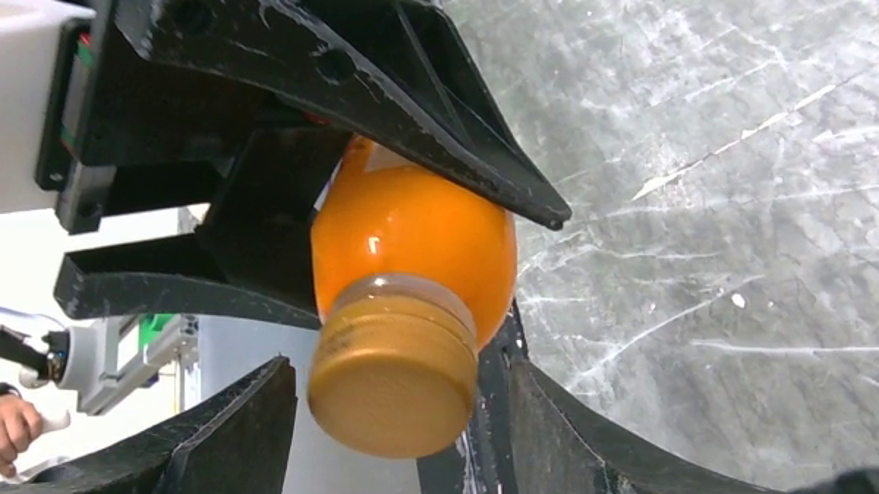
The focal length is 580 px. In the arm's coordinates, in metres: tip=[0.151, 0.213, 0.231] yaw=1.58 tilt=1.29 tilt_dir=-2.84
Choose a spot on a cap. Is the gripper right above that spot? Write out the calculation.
Cap: at (396, 361)
Spot straight below the gripper: (400, 370)
Gap right in the picture ≈ 0.019 m
Gap up in the picture ≈ -0.002 m
Picture right, in the arm's axes = (cos(yaw), sin(yaw)) = (cos(1.58), sin(1.58)) = (-0.009, 1.000)
Picture up, in the arm's axes = (-sin(yaw), cos(yaw)) = (-1.000, -0.009)
Move = gap right × picture right + gap up × picture up = 0.019 × (-0.009, 1.000) + (-0.002) × (-1.000, -0.009) = (0.002, 0.019) m
Target = tip + move = (0.151, 0.213) + (0.002, 0.019) = (0.153, 0.232) m
Length of the move = √(0.002² + 0.019²) = 0.019 m
Lined up (within 0.02 m)? 0.019 < 0.02, so yes
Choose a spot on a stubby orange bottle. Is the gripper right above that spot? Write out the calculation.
Stubby orange bottle: at (415, 254)
Spot straight below the gripper: (400, 370)
Gap right in the picture ≈ 0.012 m
Gap up in the picture ≈ 0.028 m
Picture right, in the arm's axes = (cos(yaw), sin(yaw)) = (cos(1.58), sin(1.58)) = (-0.009, 1.000)
Picture up, in the arm's axes = (-sin(yaw), cos(yaw)) = (-1.000, -0.009)
Move = gap right × picture right + gap up × picture up = 0.012 × (-0.009, 1.000) + 0.028 × (-1.000, -0.009) = (-0.028, 0.012) m
Target = tip + move = (0.151, 0.213) + (-0.028, 0.012) = (0.123, 0.225) m
Length of the move = √((-0.028)² + 0.012²) = 0.030 m
Lined up (within 0.02 m)? 0.030 ≥ 0.02, so no
